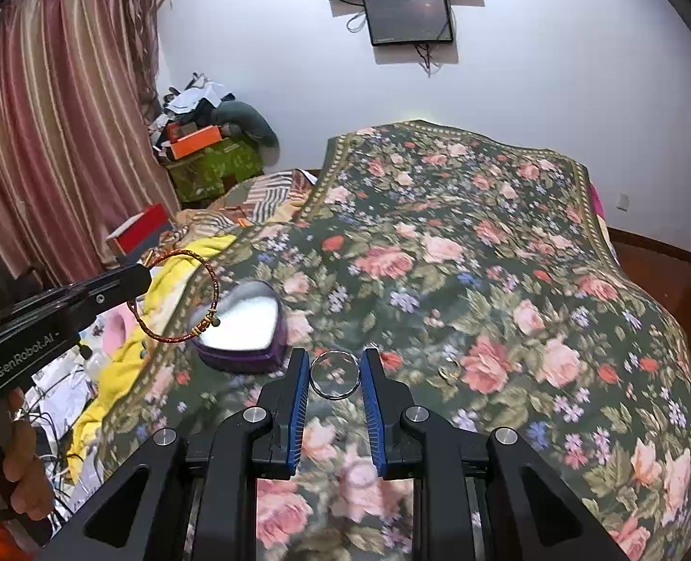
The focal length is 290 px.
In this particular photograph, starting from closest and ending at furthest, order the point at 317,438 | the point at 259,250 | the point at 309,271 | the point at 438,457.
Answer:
1. the point at 438,457
2. the point at 317,438
3. the point at 309,271
4. the point at 259,250

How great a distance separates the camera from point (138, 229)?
3.238ft

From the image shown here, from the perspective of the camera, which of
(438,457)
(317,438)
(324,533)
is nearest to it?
(438,457)

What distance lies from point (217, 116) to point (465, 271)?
1593 millimetres

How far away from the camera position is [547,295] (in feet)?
0.85

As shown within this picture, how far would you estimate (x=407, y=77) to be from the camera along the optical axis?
1.19 m

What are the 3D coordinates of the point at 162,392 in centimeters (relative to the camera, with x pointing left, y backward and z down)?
(19.9, -26.0, 12.2)

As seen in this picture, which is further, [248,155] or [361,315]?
[248,155]

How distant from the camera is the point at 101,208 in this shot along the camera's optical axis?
4.102 ft

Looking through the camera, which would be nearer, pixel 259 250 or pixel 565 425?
pixel 565 425

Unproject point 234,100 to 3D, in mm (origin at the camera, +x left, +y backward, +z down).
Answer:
(684, -1511, -1146)

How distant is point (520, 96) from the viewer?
1.03 meters

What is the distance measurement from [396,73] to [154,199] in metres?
1.57

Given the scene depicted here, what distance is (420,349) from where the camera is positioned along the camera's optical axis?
0.26m

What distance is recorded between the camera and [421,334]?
26.8 centimetres

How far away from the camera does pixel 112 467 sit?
0.19 m

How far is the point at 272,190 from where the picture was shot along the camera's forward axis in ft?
3.59

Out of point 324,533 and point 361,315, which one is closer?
point 324,533

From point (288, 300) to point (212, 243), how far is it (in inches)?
12.22

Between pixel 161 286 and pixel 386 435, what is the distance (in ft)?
1.85

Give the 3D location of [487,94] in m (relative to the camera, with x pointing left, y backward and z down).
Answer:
(-0.701, -1.100, -0.904)

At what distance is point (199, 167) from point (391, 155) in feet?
3.99

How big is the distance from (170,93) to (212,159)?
621 mm
